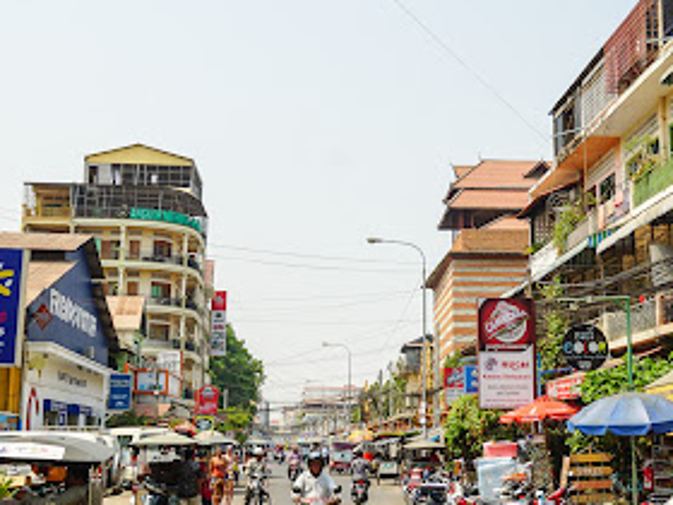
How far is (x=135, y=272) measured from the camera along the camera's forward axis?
230ft

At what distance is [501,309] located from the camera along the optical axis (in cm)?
2493

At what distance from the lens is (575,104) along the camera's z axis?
34.6 m

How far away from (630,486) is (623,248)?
10.4 m

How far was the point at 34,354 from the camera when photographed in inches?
1176

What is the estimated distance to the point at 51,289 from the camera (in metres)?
30.9

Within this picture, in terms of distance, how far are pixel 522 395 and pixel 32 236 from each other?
20.5 m

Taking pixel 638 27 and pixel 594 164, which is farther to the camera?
pixel 594 164

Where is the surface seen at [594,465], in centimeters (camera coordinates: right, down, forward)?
(589, 484, 2134)

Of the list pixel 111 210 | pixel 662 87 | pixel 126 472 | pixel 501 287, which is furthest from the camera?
pixel 111 210

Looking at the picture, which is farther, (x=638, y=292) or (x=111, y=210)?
(x=111, y=210)

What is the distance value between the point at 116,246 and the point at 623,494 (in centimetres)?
5369

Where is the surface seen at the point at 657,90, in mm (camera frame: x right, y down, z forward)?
(8844, -4455, 25989)

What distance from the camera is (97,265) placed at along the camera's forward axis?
1451 inches

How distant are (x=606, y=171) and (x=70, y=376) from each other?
21046 millimetres

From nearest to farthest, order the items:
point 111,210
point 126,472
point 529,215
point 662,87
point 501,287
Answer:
point 662,87
point 126,472
point 529,215
point 501,287
point 111,210

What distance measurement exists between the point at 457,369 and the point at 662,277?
819 inches

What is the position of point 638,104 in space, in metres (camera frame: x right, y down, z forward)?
(8.75, -4.27, 27.37)

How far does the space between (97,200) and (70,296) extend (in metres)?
37.4

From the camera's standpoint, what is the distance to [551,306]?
32.7 metres

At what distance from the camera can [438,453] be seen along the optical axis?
47.7 metres

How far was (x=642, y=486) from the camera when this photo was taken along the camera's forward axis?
20620 millimetres

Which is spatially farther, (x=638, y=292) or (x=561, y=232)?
(x=561, y=232)
